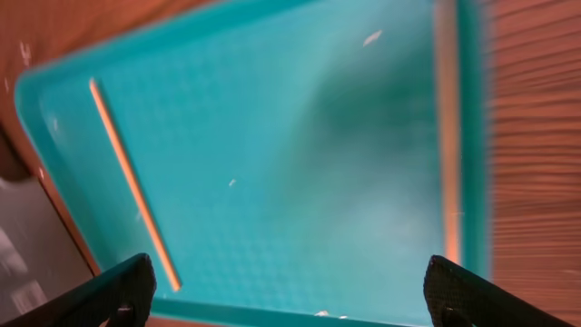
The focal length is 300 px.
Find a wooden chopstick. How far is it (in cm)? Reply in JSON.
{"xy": [103, 113], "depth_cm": 28.5}
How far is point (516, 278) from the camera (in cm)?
21.5
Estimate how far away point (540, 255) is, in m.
0.204
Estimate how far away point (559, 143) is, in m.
0.176
